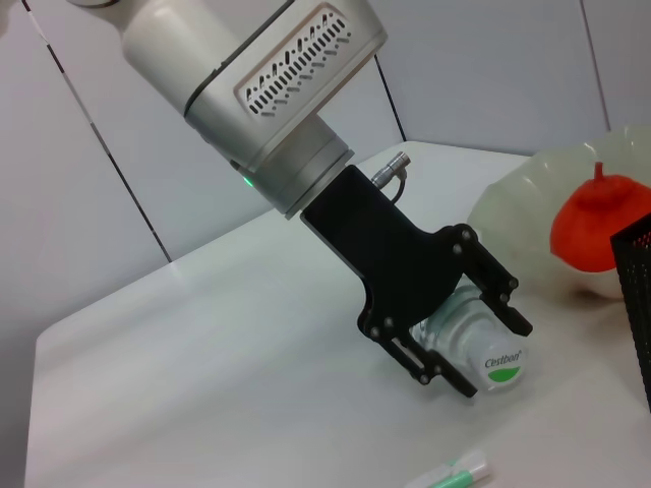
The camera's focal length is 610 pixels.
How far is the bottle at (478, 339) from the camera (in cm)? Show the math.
Actual size ≈ 3.9 cm
Endpoints: (454, 364), (498, 320)
Size in pixels = sqrt((498 - 454)^2 + (364 - 320)^2) = 62 px
Distance from the camera = focal length * actual size / size in pixels = 610 * 3.9 / 62 = 38.4 cm
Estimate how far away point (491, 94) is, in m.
0.720
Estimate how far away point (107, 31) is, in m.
0.774
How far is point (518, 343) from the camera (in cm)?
36.4
